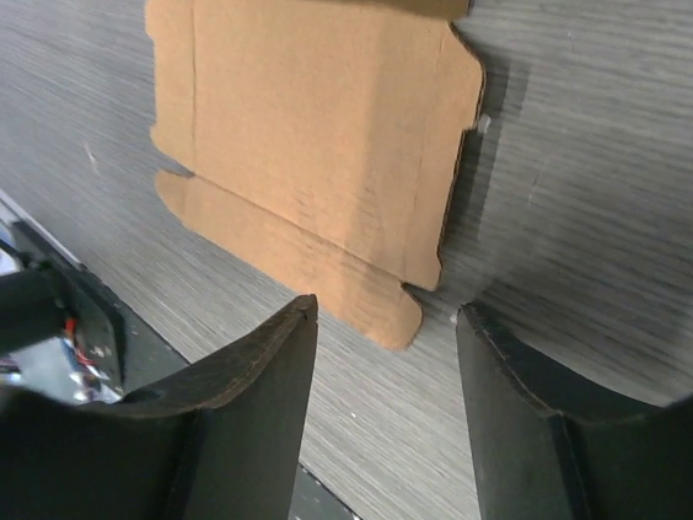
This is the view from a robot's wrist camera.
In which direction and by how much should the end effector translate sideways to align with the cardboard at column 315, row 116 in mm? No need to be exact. left: 25 millimeters
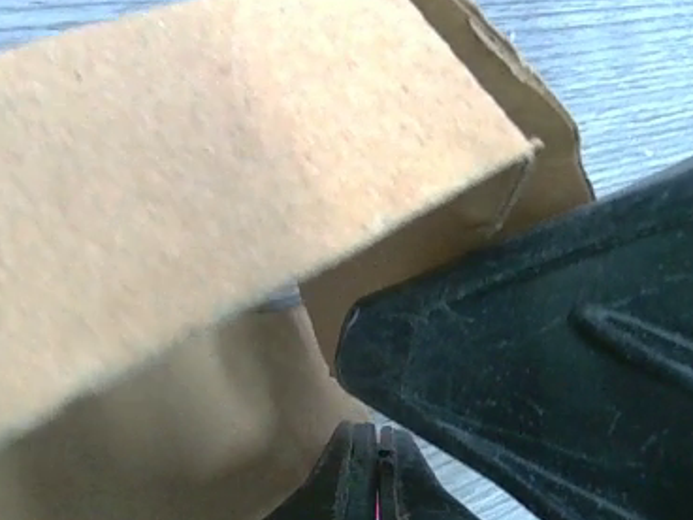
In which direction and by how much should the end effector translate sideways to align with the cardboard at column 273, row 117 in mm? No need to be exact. left: 9 millimeters
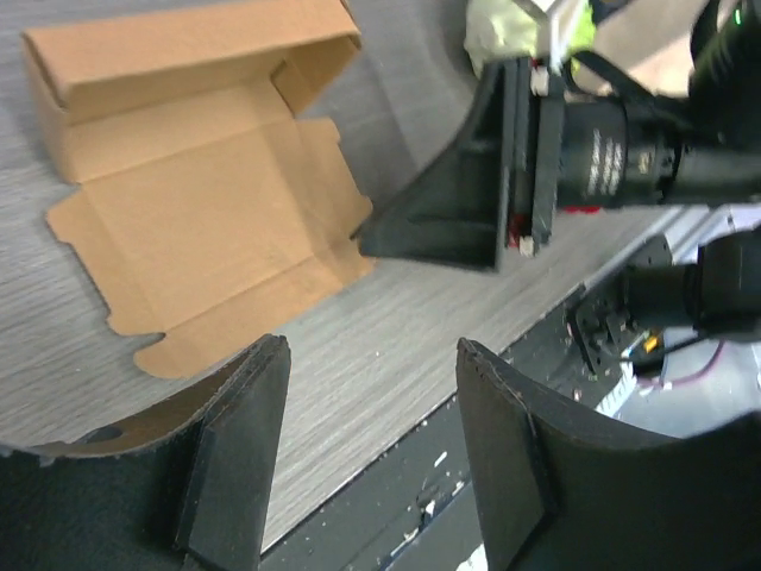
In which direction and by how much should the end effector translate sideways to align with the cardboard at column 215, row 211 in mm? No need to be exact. left: 86 millimeters
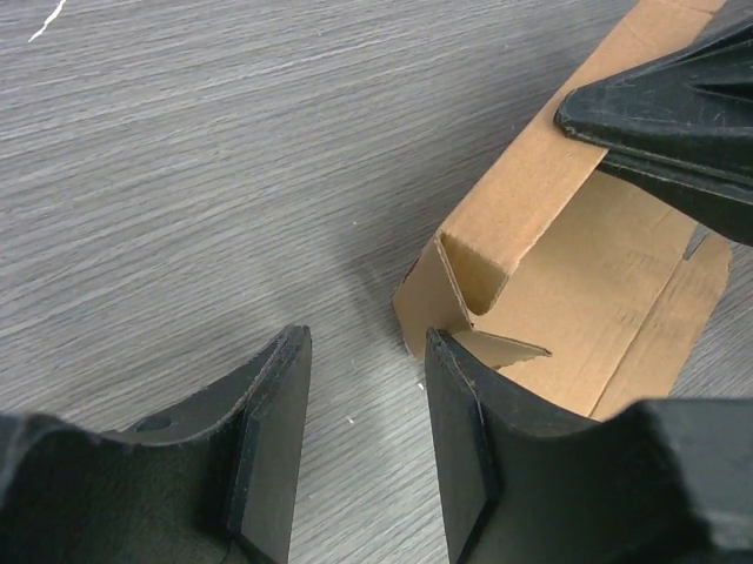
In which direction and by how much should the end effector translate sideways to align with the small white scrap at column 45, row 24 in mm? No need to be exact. left: 128 millimeters
